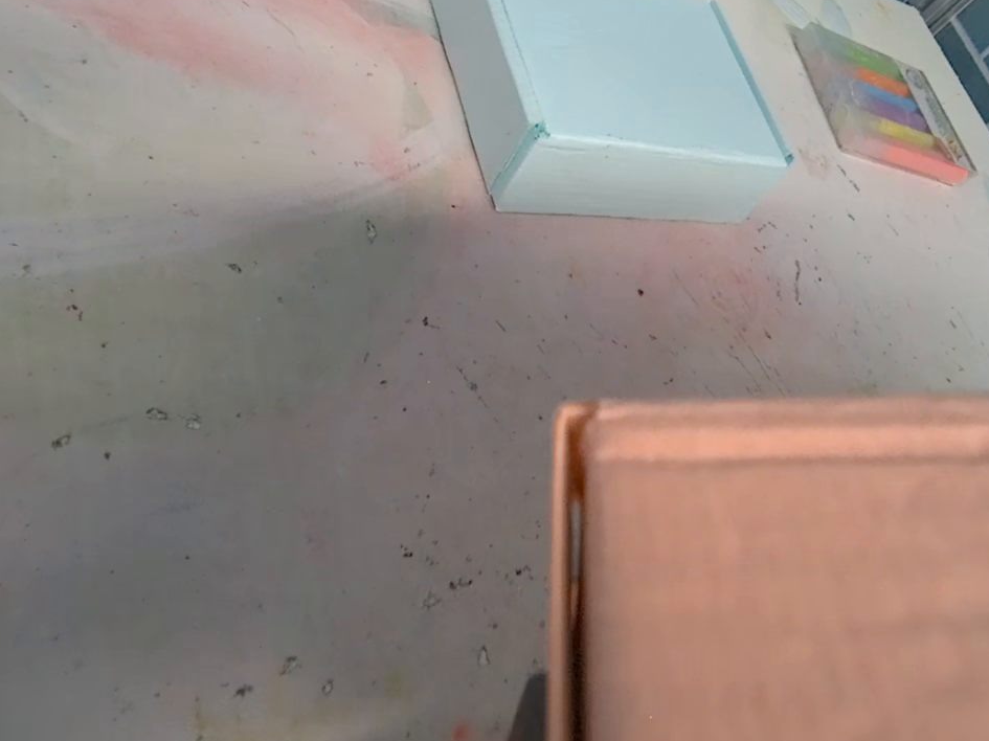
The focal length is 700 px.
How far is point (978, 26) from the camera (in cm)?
73.9
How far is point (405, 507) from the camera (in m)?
0.21
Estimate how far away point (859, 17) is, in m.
0.62
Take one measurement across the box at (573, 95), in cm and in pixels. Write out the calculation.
True span ≈ 16.7 cm
Edges: (447, 54), (788, 165)
Apparent span = sqrt((788 - 447)^2 + (165 - 54)^2) = 359 px
